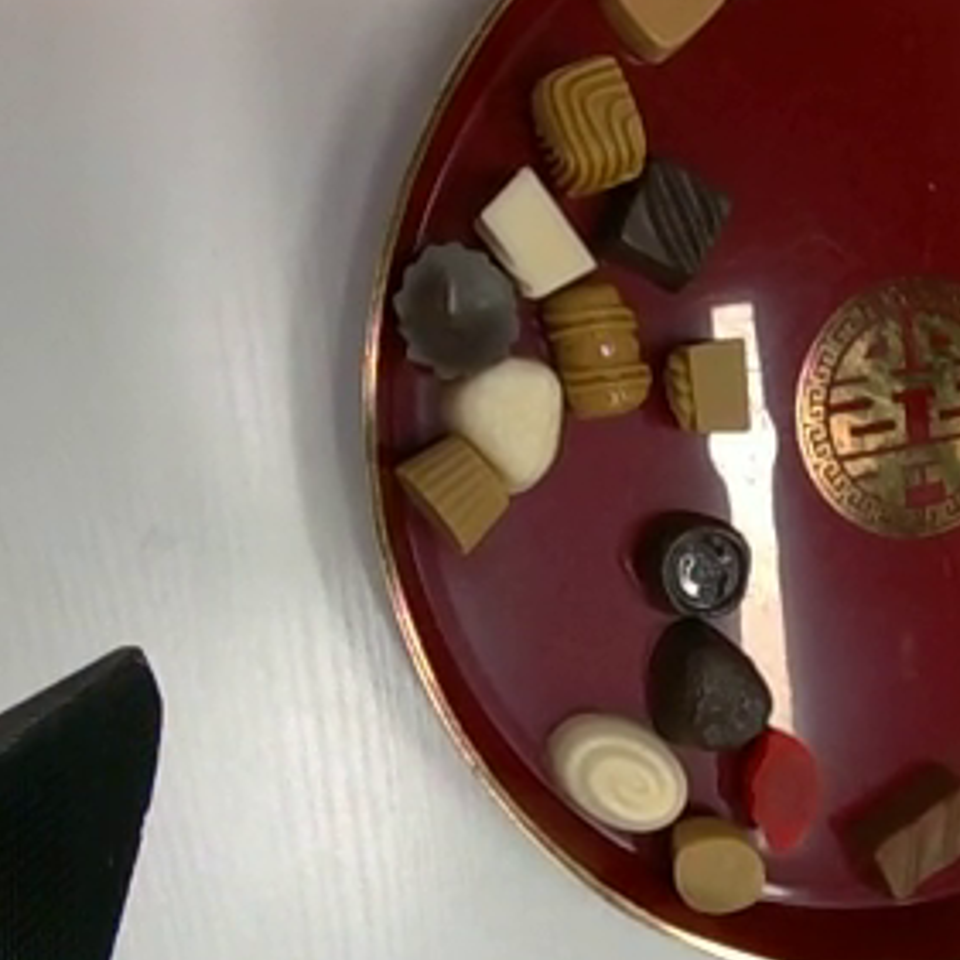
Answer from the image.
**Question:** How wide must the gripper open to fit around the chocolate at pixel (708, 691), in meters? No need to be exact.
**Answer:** 0.03

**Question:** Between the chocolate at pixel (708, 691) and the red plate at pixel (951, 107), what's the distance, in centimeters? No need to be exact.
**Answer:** 17

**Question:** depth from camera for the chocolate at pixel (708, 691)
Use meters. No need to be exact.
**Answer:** 0.34

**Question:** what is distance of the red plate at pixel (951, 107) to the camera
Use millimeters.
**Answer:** 356

